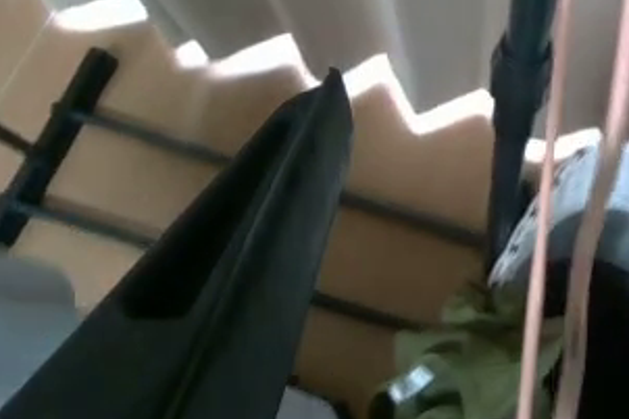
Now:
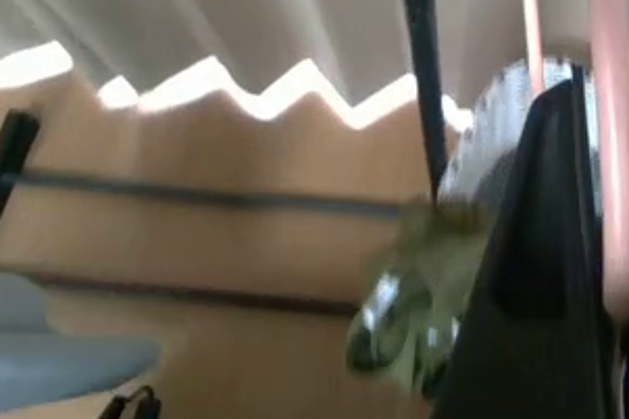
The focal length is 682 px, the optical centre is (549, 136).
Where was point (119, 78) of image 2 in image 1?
[194, 42]
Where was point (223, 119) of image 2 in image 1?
[289, 95]
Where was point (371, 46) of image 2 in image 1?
[446, 60]
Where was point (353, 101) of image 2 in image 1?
[418, 107]
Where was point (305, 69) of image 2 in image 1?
[377, 63]
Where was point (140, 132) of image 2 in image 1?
[208, 94]
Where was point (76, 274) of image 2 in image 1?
[125, 229]
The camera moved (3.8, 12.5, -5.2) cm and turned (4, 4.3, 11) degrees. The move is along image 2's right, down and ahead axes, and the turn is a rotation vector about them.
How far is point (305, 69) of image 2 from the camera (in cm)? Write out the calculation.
Match in image 1: (377, 63)
Lens distortion: small
Without the rotation = (377, 63) rotated by (-4, -4.3, -11) degrees = (316, 149)
Shift in y = 149 - 69 = 80 px
Pixels from centre = 149 - 136 = 13 px
Depth = (focal length * move down - pixels from centre * move ahead) / shift = (682 * 12.5 - 13 * (-5.2)) / 80 = (8525 - (-67.6)) / 80 = 8592.6 / 80 = 107.4 cm
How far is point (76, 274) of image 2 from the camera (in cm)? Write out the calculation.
Match in image 1: (125, 229)
Lens distortion: too large to triangulate
Estimated depth ~ 97.2 cm
